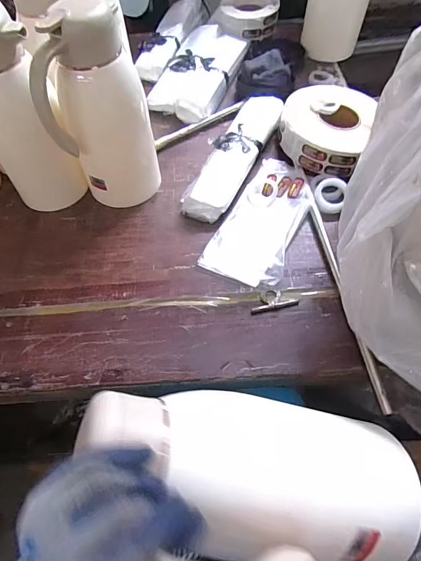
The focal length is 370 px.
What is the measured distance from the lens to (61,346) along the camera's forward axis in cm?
52.1

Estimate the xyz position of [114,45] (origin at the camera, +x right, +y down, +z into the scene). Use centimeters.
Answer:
(-13.2, -32.1, 51.8)

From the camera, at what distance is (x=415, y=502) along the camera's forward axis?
32.2cm

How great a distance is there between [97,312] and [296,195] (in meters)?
0.40

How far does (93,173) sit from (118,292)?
20.4 cm

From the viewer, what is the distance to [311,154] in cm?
67.7

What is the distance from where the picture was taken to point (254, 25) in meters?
0.91

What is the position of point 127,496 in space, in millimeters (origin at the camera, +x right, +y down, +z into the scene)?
(-50, 130, 216)

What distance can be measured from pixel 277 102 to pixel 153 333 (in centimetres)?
53.3

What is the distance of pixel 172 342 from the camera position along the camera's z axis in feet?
1.74

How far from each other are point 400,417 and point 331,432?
14.26 inches

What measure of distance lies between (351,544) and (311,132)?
0.61 m

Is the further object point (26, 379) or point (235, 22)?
point (235, 22)

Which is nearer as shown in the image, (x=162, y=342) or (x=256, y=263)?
(x=162, y=342)

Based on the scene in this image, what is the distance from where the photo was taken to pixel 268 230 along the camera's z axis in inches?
24.45

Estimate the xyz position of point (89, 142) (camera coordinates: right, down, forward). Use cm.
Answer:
(-18.3, -20.8, 56.3)

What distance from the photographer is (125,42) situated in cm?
78.6

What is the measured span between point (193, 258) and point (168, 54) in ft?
1.92

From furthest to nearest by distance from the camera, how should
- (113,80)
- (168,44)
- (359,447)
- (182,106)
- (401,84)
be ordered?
(168,44) → (182,106) → (113,80) → (401,84) → (359,447)

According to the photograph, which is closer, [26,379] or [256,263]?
[26,379]

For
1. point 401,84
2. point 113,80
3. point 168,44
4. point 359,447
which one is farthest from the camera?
point 168,44

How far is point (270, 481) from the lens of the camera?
29.2cm

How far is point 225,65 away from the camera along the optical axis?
842 mm
